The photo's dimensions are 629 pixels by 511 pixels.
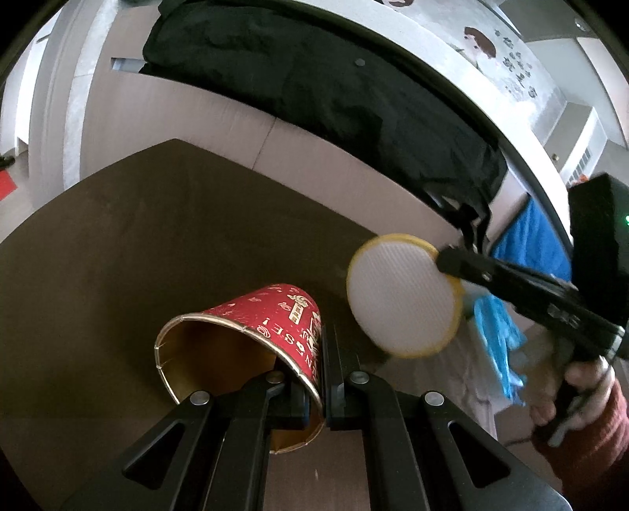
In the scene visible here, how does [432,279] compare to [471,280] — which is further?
[432,279]

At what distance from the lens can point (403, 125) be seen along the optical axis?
285 mm

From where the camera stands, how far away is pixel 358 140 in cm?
31.3

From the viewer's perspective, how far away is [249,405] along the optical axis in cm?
6.4

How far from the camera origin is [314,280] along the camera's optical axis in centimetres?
24.4

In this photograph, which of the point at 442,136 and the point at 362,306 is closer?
the point at 362,306

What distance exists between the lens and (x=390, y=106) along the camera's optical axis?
271mm

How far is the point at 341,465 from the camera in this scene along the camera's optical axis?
0.121 m

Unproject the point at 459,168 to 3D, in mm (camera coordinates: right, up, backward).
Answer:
(229, 153, -312)

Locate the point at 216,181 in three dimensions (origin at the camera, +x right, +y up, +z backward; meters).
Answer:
(-0.128, 0.109, -0.284)

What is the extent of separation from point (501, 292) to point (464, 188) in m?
0.282

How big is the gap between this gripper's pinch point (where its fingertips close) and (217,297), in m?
0.087

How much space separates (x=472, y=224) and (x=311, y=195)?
28.9 centimetres

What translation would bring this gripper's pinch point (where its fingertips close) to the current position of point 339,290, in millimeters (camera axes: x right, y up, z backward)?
(25, 8, -121)

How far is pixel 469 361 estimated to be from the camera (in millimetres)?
280

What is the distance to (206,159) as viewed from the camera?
31.2cm

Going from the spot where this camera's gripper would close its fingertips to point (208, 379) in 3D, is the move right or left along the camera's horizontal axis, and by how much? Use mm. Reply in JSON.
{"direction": "left", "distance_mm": 58}

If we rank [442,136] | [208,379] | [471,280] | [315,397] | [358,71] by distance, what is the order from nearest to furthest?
[315,397] < [208,379] < [471,280] < [358,71] < [442,136]

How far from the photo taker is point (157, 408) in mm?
97

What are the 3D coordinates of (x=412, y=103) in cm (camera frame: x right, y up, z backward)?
(13.8, 23.1, -26.6)

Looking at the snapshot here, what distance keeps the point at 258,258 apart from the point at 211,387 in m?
0.136

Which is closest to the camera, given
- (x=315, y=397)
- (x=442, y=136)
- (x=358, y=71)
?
(x=315, y=397)

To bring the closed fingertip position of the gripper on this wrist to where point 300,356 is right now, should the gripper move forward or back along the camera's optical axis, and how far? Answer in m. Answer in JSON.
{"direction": "back", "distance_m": 0.049}

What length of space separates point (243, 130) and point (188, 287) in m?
0.282

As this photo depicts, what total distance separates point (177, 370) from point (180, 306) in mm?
64

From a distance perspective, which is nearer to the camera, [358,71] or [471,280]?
[471,280]

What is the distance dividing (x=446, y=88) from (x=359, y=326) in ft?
1.166
